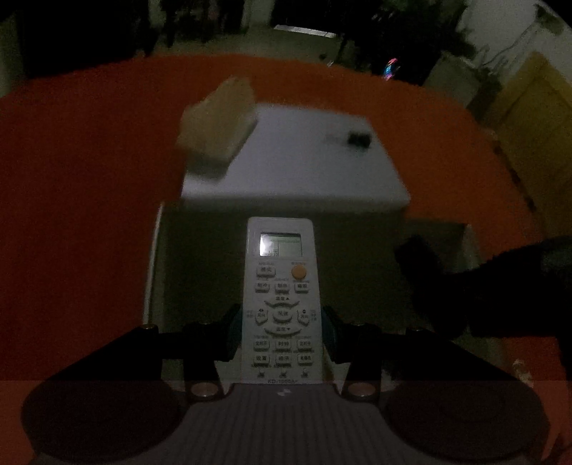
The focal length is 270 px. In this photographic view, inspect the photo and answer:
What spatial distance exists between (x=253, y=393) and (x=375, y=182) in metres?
0.390

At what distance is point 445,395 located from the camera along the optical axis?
53 millimetres

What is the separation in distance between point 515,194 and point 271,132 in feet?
2.443

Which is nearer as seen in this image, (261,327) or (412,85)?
(261,327)

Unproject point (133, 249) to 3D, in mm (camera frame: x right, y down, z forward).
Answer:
(-202, 1, 313)

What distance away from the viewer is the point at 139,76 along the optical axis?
0.524 metres

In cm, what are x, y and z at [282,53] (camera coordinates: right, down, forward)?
(-3.3, -166.9, 185.6)

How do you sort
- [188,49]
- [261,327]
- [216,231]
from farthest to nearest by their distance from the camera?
[188,49] > [216,231] > [261,327]

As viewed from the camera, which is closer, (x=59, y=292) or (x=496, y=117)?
(x=59, y=292)

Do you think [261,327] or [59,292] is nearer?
[261,327]

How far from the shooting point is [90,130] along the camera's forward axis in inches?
15.90

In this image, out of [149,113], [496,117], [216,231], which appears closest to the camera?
[216,231]

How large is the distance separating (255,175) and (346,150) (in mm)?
170

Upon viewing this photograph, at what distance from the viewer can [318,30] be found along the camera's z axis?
2.272 metres

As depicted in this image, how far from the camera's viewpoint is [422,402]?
0.052m

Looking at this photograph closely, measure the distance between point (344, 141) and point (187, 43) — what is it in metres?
2.374

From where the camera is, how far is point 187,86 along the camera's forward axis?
51.5 centimetres

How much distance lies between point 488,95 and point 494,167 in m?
0.459

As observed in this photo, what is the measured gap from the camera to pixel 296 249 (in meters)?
0.150

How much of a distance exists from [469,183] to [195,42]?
8.267 ft

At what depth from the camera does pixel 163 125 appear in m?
0.436

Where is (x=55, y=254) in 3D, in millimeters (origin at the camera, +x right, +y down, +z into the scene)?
(-336, 8, 282)

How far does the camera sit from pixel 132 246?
0.314 meters
